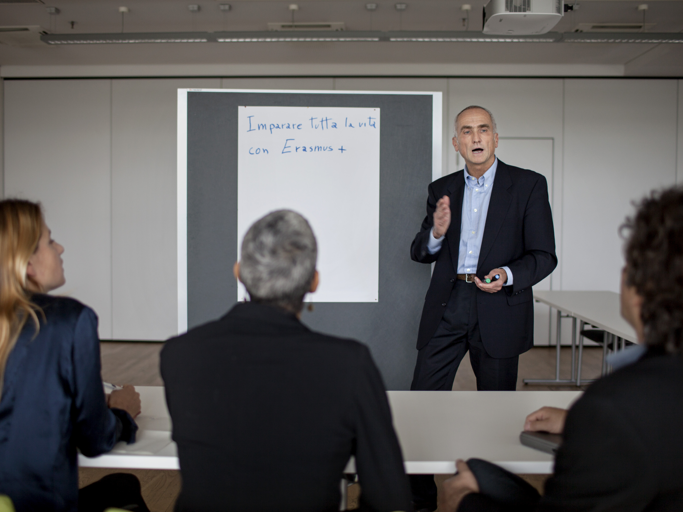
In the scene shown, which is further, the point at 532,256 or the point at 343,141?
the point at 343,141

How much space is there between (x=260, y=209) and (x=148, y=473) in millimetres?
1598

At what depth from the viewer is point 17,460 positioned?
1087 millimetres

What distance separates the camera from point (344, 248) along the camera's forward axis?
2.58 metres

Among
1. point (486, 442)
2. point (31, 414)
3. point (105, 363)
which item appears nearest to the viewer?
point (31, 414)

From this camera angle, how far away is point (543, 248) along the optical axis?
7.02 ft

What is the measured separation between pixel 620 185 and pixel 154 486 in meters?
5.71

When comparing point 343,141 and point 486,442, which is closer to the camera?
point 486,442

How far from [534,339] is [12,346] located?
5453 mm

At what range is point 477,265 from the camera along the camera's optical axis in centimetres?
220

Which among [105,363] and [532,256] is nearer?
[532,256]

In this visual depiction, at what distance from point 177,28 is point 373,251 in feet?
11.8

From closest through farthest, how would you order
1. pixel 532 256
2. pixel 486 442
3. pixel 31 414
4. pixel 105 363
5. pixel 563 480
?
pixel 563 480
pixel 31 414
pixel 486 442
pixel 532 256
pixel 105 363

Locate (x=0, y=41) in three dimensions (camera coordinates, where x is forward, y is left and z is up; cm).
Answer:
(491, 345, 217)

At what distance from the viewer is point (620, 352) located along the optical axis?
0.97 metres

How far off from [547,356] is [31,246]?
5.42 m

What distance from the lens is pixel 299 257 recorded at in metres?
0.99

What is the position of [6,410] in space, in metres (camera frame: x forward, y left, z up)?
(1.08, 0.75, -0.34)

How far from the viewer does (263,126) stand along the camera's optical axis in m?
2.54

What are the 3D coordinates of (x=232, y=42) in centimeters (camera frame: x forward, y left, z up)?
(490, 109, 212)

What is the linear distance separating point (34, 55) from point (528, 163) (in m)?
5.65

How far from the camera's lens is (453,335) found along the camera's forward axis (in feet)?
7.30

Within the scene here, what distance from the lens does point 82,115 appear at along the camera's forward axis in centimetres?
575
